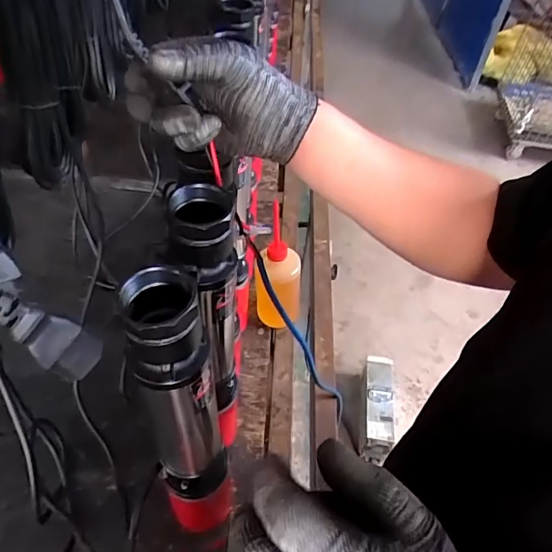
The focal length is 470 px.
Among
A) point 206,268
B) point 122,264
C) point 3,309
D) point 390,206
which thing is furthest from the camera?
point 122,264

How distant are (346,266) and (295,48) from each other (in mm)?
852

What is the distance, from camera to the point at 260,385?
0.771 meters

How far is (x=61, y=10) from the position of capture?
546mm

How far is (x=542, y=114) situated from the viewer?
2.429m

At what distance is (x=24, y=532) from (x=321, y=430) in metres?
0.426

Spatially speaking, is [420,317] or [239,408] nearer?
[239,408]

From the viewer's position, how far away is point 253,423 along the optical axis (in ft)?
2.385

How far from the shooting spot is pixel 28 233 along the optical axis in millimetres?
896

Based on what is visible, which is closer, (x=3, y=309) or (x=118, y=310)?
(x=3, y=309)

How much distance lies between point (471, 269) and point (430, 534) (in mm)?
316

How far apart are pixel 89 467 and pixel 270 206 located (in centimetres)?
65.4

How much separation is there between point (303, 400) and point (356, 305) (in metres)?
0.438

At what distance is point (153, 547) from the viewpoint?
0.605 m

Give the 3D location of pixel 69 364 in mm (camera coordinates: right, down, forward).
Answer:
(-96, 41, 221)

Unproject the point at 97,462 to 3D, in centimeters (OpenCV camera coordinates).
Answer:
(-24.9, 26.1, 66.2)

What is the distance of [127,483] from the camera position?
66.6cm

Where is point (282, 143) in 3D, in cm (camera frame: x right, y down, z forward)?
(0.6, -11.6, 41.5)

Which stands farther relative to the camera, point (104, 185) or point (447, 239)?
point (104, 185)

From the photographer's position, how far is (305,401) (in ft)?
5.456

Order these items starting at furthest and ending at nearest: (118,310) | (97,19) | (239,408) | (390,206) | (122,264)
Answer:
(122,264), (239,408), (97,19), (390,206), (118,310)

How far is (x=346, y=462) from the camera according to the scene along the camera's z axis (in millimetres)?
242

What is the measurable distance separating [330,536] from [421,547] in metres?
0.051
